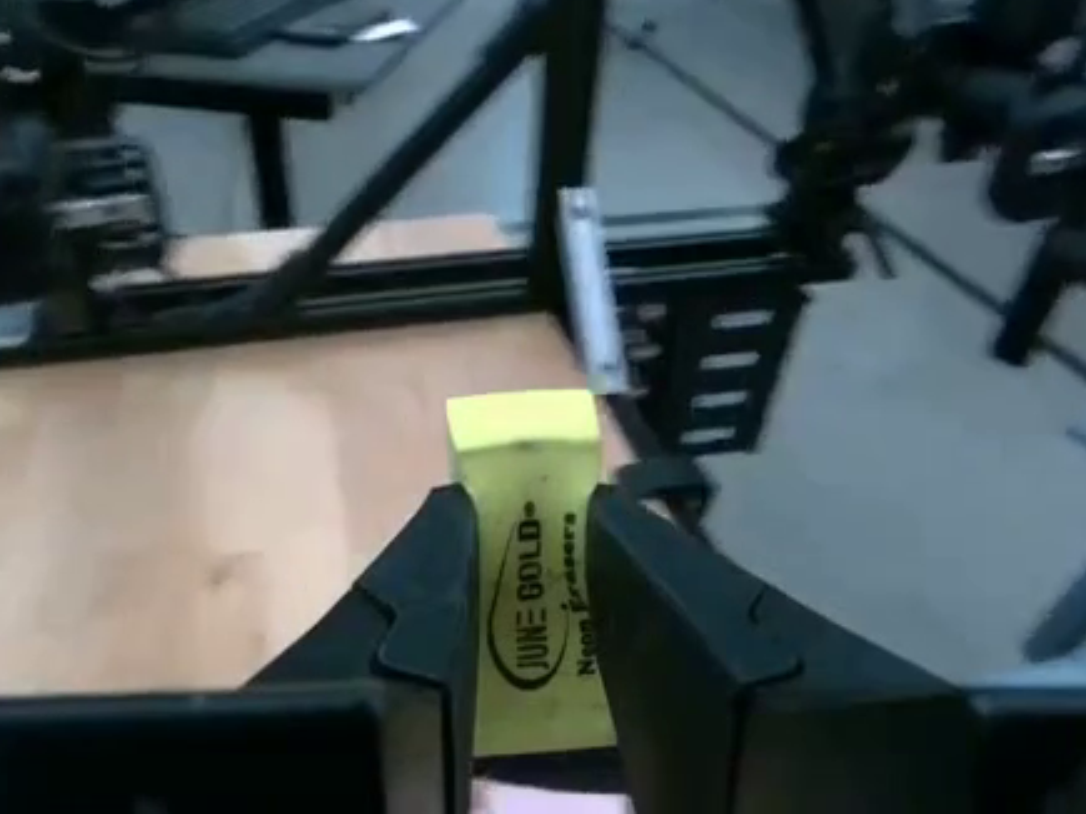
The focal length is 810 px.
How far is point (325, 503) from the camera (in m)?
0.48
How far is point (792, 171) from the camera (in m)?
0.67
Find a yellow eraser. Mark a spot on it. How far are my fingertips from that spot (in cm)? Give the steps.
Where the fingertips would meet: pixel (528, 513), depth ≈ 11.0 cm
Yellow eraser: pixel (528, 558), depth ≈ 10.3 cm
Forward = object depth - fingertip depth = 10.3 - 11.0 = -0.7 cm
Right of the fingertips ≈ -0.1 cm
Down from the fingertips ≈ 0.5 cm
Straight-line distance = sqrt(forward^2 + right^2 + down^2) = sqrt((-0.7)^2 + (-0.1)^2 + 0.5^2) = 0.9 cm
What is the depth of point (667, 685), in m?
0.07
